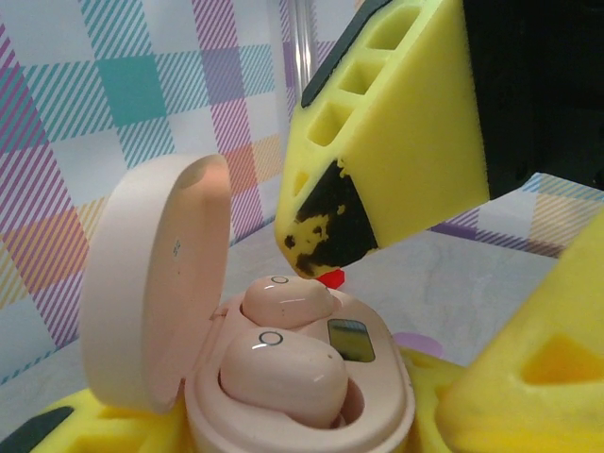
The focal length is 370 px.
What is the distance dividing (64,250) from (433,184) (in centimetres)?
53.7

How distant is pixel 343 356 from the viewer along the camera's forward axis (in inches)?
2.64

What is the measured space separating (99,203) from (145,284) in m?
0.548

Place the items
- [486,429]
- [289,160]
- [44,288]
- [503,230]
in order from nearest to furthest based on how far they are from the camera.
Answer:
[486,429] → [289,160] → [44,288] → [503,230]

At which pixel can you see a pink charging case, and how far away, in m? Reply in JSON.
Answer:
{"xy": [377, 387], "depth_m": 0.060}

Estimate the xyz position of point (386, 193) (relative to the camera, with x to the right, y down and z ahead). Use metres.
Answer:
(0.019, -0.007, 0.079)

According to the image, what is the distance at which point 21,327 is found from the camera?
47.0cm

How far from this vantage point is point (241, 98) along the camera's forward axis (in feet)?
2.284

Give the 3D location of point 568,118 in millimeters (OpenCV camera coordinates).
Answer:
(66, -27, 90)

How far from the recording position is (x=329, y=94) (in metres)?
0.081

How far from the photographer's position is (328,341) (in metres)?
0.072

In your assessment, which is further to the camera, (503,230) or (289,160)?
(503,230)

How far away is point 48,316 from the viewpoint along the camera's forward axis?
49.4 cm

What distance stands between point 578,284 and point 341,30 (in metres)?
0.804

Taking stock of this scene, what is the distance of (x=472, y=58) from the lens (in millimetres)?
76

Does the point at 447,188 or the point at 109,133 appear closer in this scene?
the point at 447,188

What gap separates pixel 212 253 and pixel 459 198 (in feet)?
0.206

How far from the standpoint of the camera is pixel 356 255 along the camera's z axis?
3.24 inches
